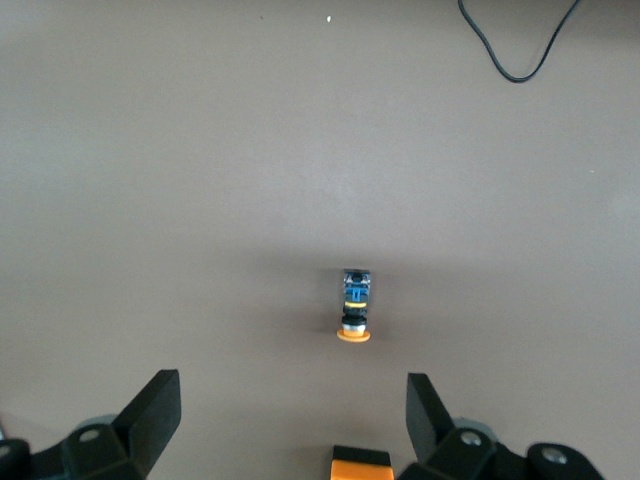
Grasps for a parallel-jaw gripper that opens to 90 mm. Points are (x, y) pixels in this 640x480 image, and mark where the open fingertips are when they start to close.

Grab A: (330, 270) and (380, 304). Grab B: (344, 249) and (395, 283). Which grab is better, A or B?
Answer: A

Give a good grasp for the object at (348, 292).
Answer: [[335, 300], [375, 303]]

